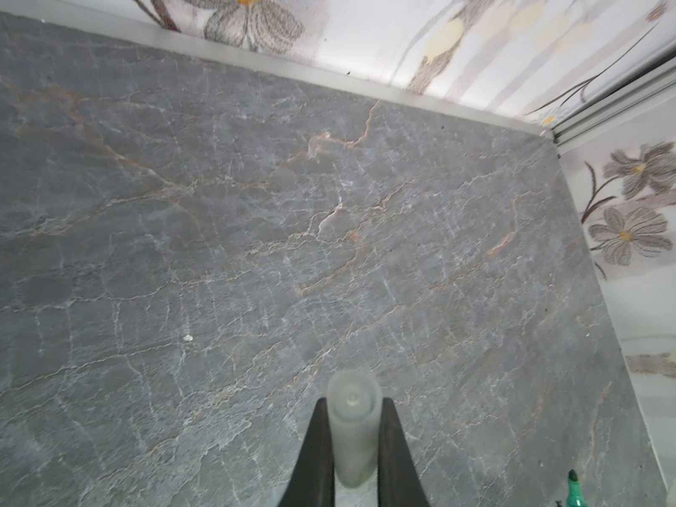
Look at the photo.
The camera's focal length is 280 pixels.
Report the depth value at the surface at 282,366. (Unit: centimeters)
20.0 centimeters.
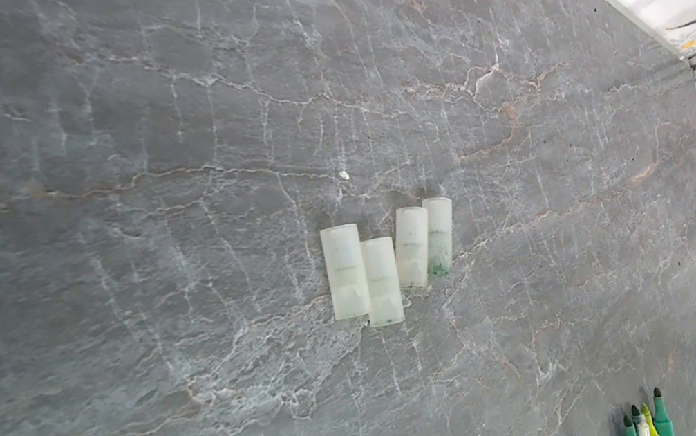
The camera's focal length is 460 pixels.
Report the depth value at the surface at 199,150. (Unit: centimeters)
18.9 centimeters.
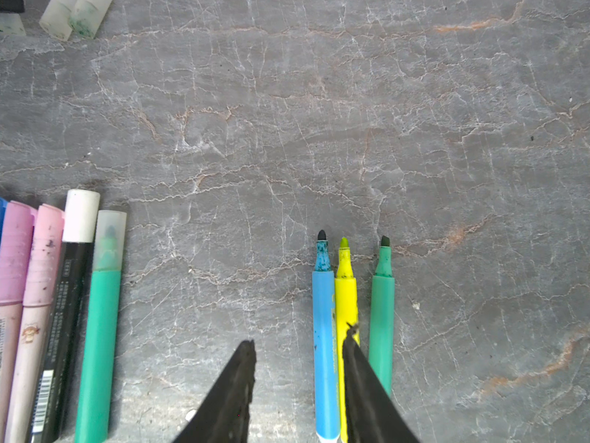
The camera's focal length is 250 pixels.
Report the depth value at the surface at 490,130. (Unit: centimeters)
20.3 centimeters.
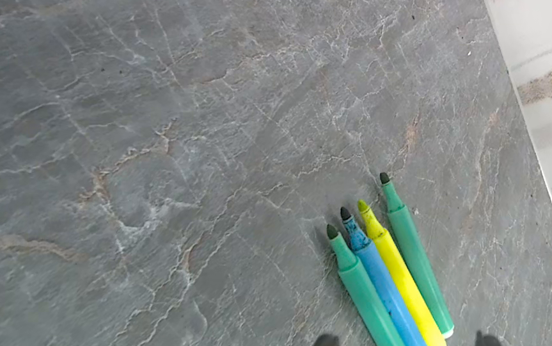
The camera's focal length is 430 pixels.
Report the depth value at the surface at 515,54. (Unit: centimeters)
54.7 centimeters.
